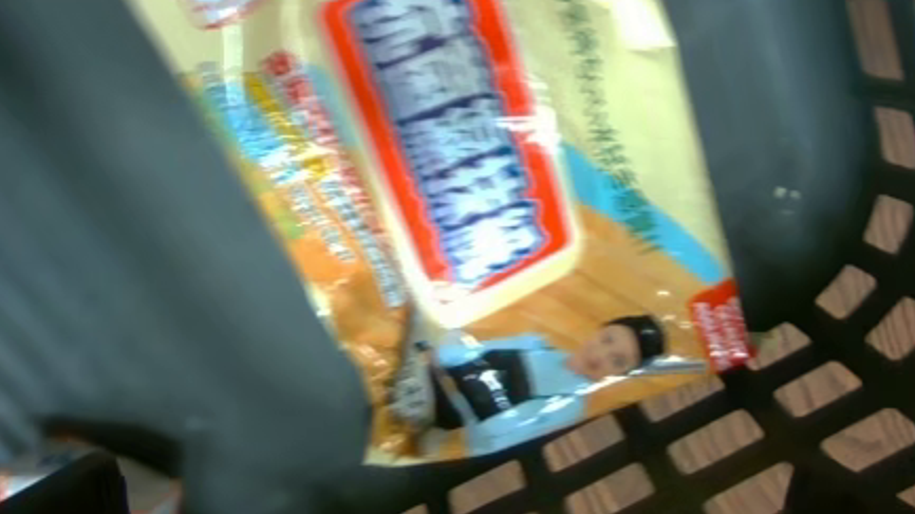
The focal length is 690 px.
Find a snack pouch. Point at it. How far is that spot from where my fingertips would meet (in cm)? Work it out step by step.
Where the fingertips would meet: pixel (434, 492), depth ≈ 9.5 cm
Snack pouch: pixel (404, 15), depth ≈ 16.6 cm
Ahead = object depth − fingertip depth = 16.6 − 9.5 = 7.1 cm
Right of the fingertips ≈ -0.8 cm
Down from the fingertips ≈ -9.0 cm
Straight-line distance = √(ahead² + right² + down²) = √(7.1² + (-0.8)² + (-9.0)²) = 11.5 cm
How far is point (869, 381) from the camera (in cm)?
19.4
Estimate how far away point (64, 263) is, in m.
0.212
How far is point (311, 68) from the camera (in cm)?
17.0
